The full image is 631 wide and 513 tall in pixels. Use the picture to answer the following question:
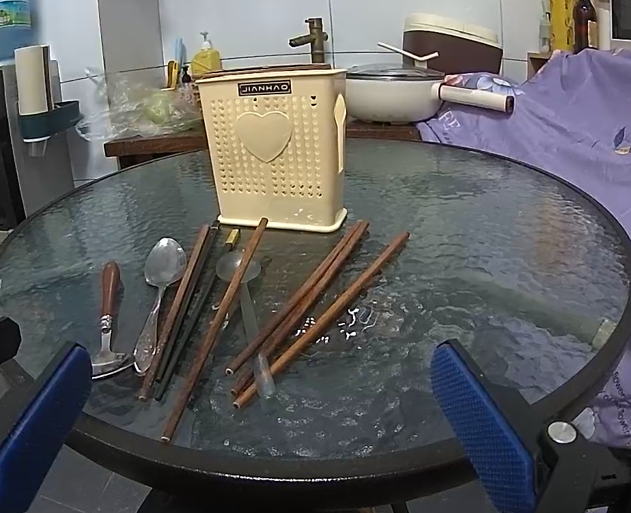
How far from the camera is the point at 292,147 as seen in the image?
0.387 metres

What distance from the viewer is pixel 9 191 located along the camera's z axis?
81.8cm

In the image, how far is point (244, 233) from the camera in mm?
424

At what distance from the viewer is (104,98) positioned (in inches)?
38.06

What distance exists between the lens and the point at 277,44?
4.126 ft

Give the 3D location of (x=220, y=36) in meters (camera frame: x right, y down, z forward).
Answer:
(-0.305, -0.738, 1.249)

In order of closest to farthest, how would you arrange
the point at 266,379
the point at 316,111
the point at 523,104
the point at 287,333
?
the point at 266,379 < the point at 287,333 < the point at 316,111 < the point at 523,104

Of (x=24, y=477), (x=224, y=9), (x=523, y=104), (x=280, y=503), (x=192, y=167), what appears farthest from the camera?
(x=224, y=9)

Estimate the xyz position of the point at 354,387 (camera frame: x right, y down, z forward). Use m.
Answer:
(0.023, 0.074, 0.230)

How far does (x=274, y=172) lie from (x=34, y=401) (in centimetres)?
35.3

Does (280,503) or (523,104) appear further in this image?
(523,104)

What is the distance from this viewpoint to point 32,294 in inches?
12.33

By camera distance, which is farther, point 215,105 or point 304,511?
point 215,105

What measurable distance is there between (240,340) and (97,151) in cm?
100.9

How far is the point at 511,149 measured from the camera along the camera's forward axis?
31.47 inches

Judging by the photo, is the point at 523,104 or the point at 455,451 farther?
the point at 523,104

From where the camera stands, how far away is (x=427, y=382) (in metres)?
0.231

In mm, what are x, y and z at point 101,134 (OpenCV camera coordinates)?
(-566, -323, 982)

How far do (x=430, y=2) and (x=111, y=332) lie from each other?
1.362 metres

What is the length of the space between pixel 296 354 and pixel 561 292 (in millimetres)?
225

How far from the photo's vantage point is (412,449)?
18.6 cm

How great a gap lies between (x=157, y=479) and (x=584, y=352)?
26.8 cm

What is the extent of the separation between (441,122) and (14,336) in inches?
37.61
